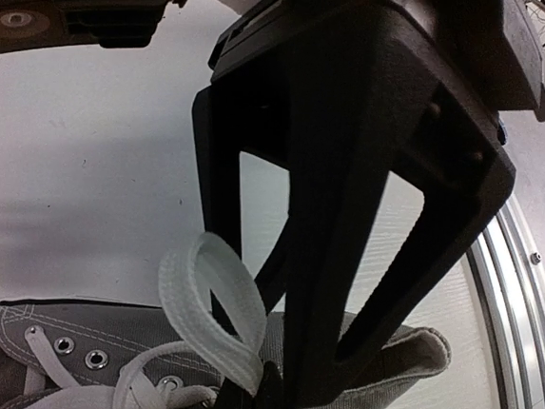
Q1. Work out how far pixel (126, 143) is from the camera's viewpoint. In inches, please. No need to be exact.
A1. approx. 8 inches

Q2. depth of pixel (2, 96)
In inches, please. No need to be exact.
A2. approx. 8 inches

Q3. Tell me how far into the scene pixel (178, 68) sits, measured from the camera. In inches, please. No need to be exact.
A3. approx. 11 inches

